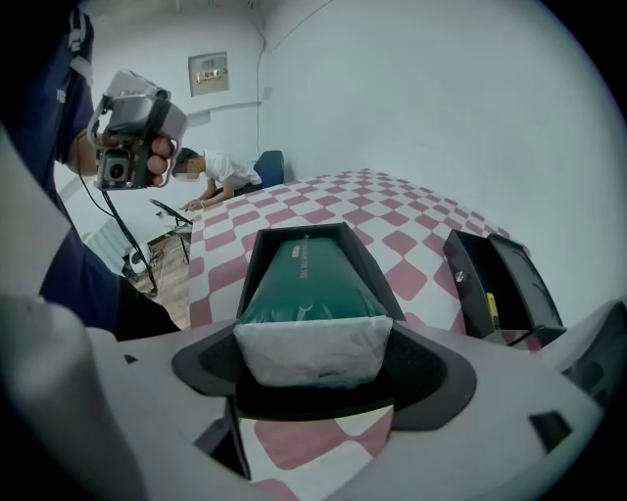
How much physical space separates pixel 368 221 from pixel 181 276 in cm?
181.6

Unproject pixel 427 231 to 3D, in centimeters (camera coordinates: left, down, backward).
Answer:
(-31.6, -4.9, -34.8)

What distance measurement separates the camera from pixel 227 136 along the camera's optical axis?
1.49 meters

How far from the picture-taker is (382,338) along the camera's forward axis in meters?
0.06

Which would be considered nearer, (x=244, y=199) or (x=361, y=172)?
(x=244, y=199)

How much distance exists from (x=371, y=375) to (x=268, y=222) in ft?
1.29

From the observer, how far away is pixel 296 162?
1.51m

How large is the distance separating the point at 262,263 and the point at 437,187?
86.0 centimetres

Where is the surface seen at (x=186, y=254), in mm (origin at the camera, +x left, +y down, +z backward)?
(1444, 68, -1384)

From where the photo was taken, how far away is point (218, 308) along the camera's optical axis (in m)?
0.21

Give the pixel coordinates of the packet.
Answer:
[309,285]

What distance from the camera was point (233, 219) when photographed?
42.0cm

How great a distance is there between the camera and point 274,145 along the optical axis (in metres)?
1.72

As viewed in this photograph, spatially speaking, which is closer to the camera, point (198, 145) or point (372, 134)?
point (372, 134)

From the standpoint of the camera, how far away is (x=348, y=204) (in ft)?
1.52

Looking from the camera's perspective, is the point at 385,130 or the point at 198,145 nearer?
the point at 385,130

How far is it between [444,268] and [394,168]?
0.72m

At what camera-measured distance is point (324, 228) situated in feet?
0.67
